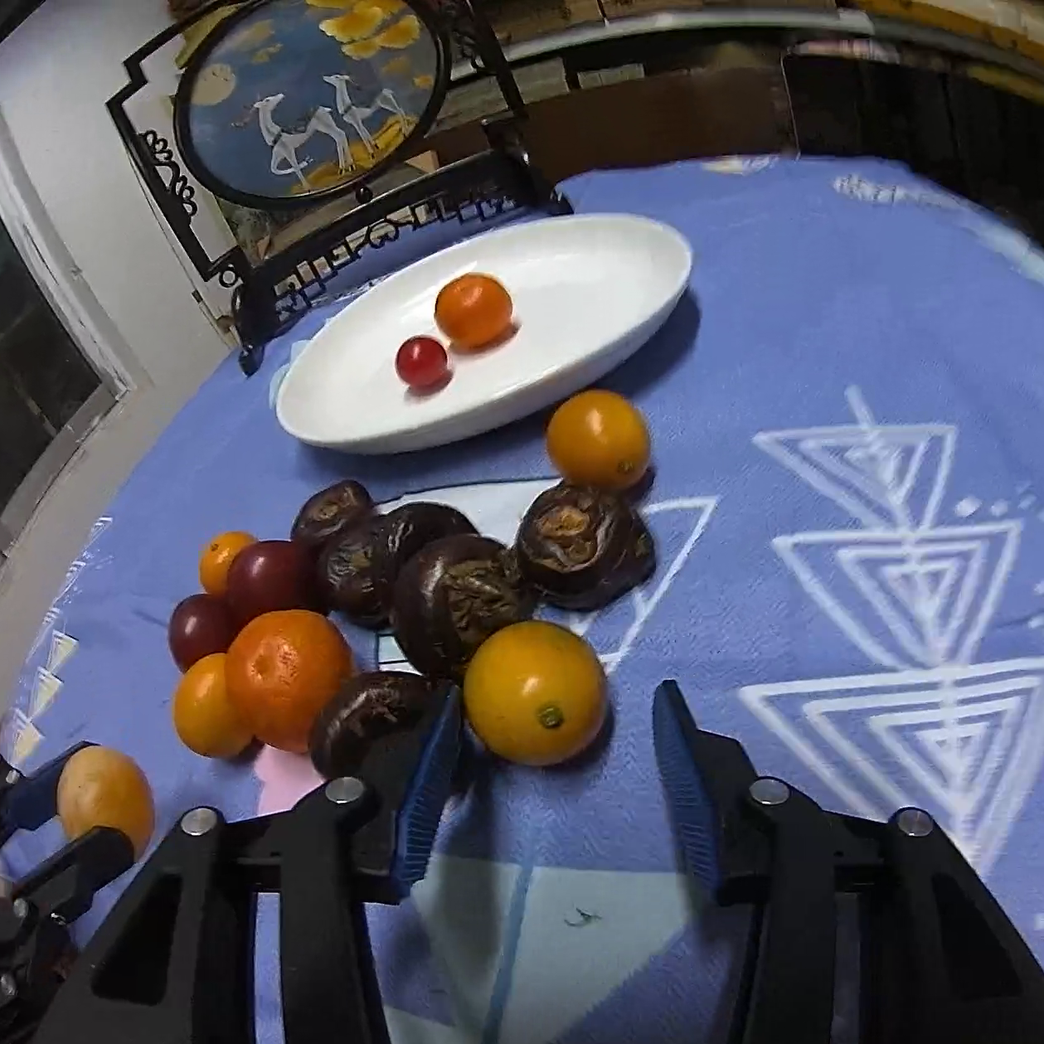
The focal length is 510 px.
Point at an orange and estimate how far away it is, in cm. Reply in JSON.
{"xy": [536, 687], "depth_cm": 11.2}
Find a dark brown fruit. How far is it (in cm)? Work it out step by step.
Pixel: (462, 589)
Edge pixels: (401, 648), (510, 551)
Apparent size = sqrt((510 - 401)^2 + (648 - 551)^2) = 146 px
True size: about 4.0 cm
Distance from the camera = focal length * true size / apparent size = 510 * 4.0 / 146 = 14.0 cm
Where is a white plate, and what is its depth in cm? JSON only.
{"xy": [590, 282], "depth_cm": 28.9}
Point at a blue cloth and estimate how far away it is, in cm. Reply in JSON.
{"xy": [931, 511], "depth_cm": 14.0}
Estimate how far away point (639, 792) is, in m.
0.12
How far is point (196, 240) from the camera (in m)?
0.38
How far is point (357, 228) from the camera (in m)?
0.45
